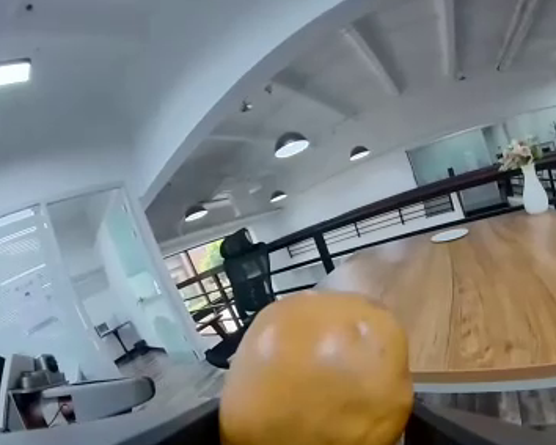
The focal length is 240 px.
Q: Taking depth into account, what's the distance between point (162, 367) and point (296, 238)? A rough figure will do. Don't use digits.
A: three hundred seventeen centimetres
Q: Which of the two, point (296, 238) or point (219, 183), is further from the camera?
A: point (219, 183)
Q: As seen in the photo, which lies farther from the camera: point (371, 137) or point (175, 382)?
A: point (371, 137)
